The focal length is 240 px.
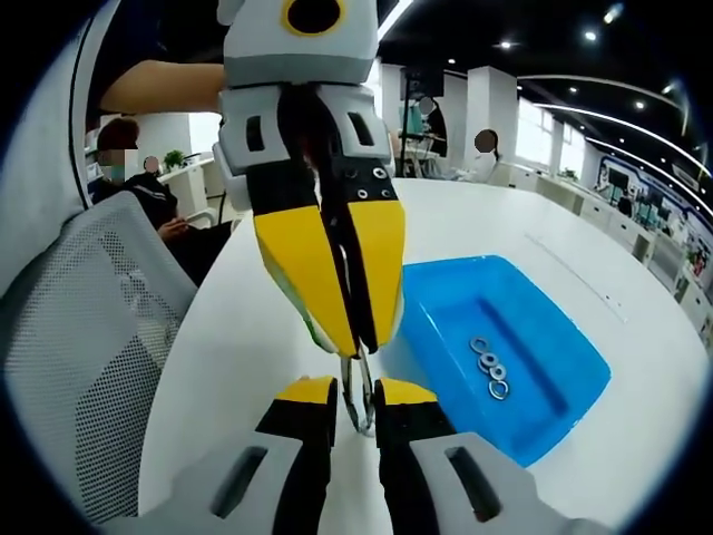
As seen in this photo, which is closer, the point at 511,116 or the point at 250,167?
the point at 250,167

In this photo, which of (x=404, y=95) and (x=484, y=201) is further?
(x=404, y=95)

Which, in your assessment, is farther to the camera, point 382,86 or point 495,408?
point 382,86

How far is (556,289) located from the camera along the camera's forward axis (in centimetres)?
24.8

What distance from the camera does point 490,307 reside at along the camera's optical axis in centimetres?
21.7

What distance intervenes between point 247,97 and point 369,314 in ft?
0.369

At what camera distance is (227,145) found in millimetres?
71

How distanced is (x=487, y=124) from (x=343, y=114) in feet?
14.186

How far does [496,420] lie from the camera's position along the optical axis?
0.120 m

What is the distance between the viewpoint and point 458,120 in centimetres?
352.7

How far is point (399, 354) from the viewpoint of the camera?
179mm

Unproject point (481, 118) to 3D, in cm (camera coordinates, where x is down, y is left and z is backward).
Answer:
(-264.6, -211.6, -300.3)

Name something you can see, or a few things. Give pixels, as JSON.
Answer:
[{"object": "mesh chair", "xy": [101, 336]}]

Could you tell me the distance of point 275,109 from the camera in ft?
0.271

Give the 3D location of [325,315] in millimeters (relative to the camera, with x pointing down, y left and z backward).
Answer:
(13, 10, -67)

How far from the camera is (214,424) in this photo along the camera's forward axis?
0.379ft

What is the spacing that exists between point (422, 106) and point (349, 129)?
1.964 m

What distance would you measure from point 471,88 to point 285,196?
4836mm
